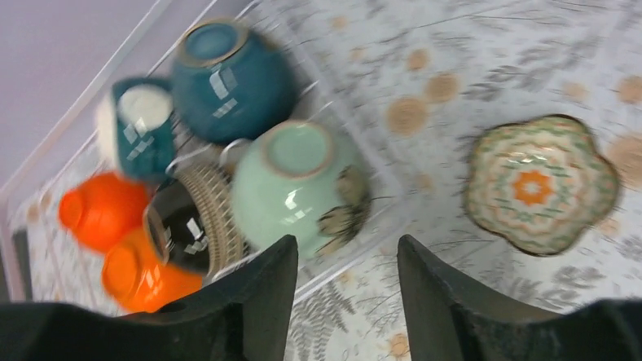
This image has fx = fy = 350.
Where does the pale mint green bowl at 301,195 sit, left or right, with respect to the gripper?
left

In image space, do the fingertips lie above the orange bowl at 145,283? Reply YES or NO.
YES.

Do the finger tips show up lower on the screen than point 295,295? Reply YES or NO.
NO.

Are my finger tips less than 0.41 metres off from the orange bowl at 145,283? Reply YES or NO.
YES.

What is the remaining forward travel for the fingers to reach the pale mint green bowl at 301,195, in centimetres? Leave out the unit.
7.7

